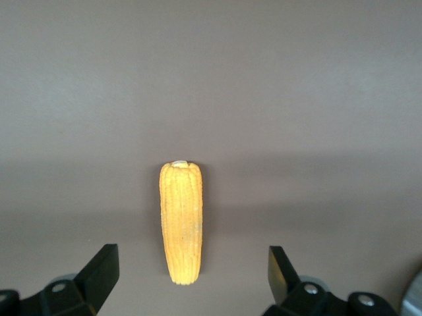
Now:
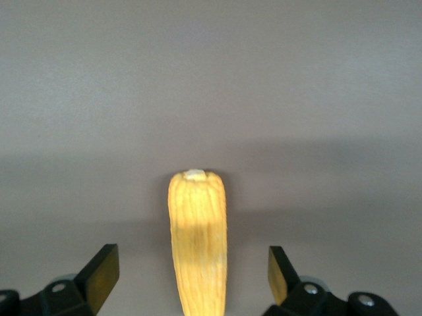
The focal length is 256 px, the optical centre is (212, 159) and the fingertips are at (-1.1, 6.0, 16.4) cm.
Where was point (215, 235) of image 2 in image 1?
[193, 208]
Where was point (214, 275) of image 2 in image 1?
[192, 238]
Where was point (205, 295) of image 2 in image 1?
[185, 253]
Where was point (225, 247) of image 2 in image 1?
[201, 218]
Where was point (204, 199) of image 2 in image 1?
[185, 180]
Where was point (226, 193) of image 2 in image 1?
[202, 178]
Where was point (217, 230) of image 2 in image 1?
[195, 204]
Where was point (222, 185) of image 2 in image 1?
[199, 172]
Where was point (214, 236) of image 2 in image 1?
[193, 209]
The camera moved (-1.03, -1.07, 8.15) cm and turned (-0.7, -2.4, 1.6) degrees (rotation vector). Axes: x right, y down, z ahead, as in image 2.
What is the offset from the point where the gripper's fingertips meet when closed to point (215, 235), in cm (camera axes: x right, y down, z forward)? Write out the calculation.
Match in image 1: (193, 208)
Lens distortion: small
Without the rotation = (193, 208) rotated by (0.7, 2.4, -1.6) degrees = (205, 205)
Disparity in y = 205 - 235 = -30 px
Pixels from centre = 205 - 159 = 46 px
Depth = (focal length · move down - pixels from centre · move ahead) / disparity = (256 · (-1.07) - 46 · 8.15) / (-30) = (-273.92 - 374.9) / (-30) = -648.82 / (-30) = 21.6 cm
Right of the camera = (x - centre x) · depth / focal length = (215 - 212) · 21.6 / 256 = 0.3 cm
Down from the camera = (y - centre y) · depth / focal length = (235 - 159) · 21.6 / 256 = 6.4 cm
From the fingertips = (right, down, depth) - fingertips = (0.3, 6.4, 21.6) - (-1.1, 6.0, 16.4) = (1.4, 0.4, 5.2) cm
Would the fingertips close on that exact spot? no
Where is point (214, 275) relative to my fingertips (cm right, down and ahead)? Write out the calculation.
Match in image 1: (192, 238)
Lens distortion: small
Without the rotation = (192, 238) rotated by (0.7, 2.4, -1.6) degrees = (205, 235)
Disparity in y = 235 - 275 = -40 px
Pixels from centre = 235 - 159 = 76 px
Depth = (focal length · move down - pixels from centre · move ahead) / disparity = (256 · (-1.07) - 76 · 8.15) / (-40) = (-273.92 - 619.4) / (-40) = -893.32 / (-40) = 22.3 cm
Right of the camera = (x - centre x) · depth / focal length = (214 - 212) · 22.3 / 256 = 0.2 cm
Down from the camera = (y - centre y) · depth / focal length = (275 - 159) · 22.3 / 256 = 10.1 cm
From the fingertips = (right, down, depth) - fingertips = (0.2, 10.1, 22.3) - (-1.1, 6.0, 16.4) = (1.3, 4.1, 5.9) cm
Would the fingertips close on that exact spot? no
